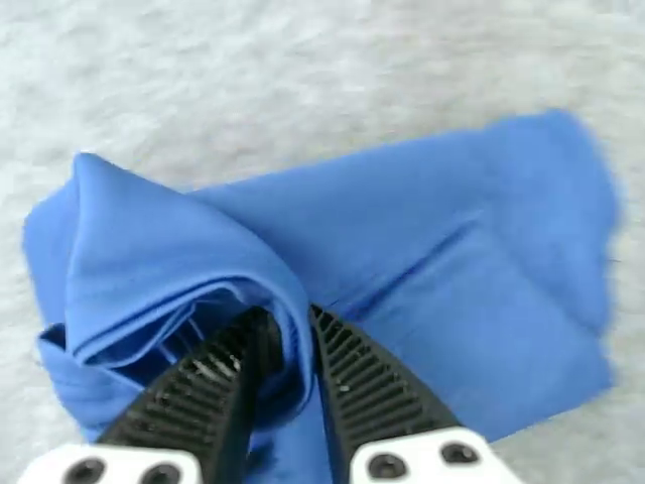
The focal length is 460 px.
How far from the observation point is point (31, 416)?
6.95 inches

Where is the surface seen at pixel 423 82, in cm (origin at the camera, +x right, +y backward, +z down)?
(4.9, -19.9, -6.7)

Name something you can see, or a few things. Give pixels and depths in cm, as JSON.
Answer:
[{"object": "blue shirt", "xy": [474, 272], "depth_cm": 17.3}]

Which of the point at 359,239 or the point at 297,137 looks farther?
the point at 297,137

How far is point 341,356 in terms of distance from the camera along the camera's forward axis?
0.104 m

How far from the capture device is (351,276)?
0.164 meters

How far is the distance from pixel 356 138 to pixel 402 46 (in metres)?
0.046

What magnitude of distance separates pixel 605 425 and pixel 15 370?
0.243 m

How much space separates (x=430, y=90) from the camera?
0.654 ft

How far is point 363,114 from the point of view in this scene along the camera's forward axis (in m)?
0.196

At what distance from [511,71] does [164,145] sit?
153mm

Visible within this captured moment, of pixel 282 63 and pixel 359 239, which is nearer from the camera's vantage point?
pixel 359 239

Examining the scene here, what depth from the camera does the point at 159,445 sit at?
0.261 feet

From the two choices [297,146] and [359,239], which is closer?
[359,239]

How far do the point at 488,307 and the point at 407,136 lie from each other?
0.078 metres

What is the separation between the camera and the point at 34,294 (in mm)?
180

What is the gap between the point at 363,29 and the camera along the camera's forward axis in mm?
199

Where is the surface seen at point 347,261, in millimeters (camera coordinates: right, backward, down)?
(13, -164, 8)
